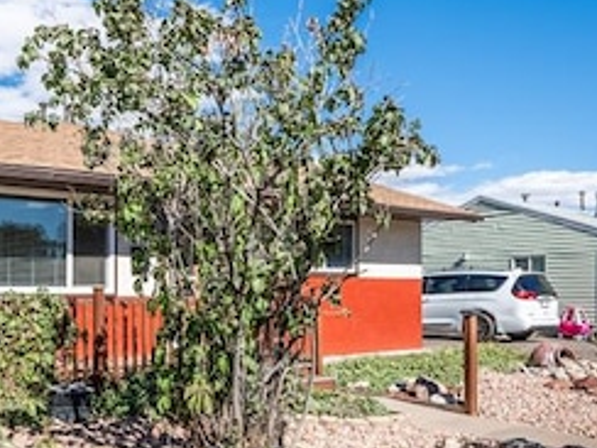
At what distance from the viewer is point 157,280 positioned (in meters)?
4.53

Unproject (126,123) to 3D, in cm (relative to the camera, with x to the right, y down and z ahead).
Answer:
(-116, -67, 480)

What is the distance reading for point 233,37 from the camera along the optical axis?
4.64m

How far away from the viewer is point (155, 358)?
4695 millimetres

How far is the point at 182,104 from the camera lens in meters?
4.48

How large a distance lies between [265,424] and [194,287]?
976mm

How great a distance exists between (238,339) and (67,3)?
274 cm

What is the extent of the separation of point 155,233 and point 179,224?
0.17 m

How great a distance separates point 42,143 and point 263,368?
317 inches

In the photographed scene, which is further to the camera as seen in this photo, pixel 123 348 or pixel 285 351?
pixel 123 348

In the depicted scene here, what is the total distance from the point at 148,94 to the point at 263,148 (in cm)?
84

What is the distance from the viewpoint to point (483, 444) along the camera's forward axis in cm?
649

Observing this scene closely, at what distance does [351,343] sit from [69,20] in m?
9.13

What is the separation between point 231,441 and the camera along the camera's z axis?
14.7 feet

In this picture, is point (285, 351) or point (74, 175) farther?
point (74, 175)

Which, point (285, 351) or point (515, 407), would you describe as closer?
point (285, 351)

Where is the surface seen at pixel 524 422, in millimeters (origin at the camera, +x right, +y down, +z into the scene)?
(2197, 2007, 7822)

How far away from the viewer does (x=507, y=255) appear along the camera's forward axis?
25148 millimetres

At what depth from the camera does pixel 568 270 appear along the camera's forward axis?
23838 mm

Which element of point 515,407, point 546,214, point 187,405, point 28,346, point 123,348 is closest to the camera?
point 187,405

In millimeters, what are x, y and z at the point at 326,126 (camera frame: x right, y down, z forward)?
(134, -578, 4527)

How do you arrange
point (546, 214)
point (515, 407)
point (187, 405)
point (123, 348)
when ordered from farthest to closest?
point (546, 214)
point (515, 407)
point (123, 348)
point (187, 405)

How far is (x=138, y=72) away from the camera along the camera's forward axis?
456cm
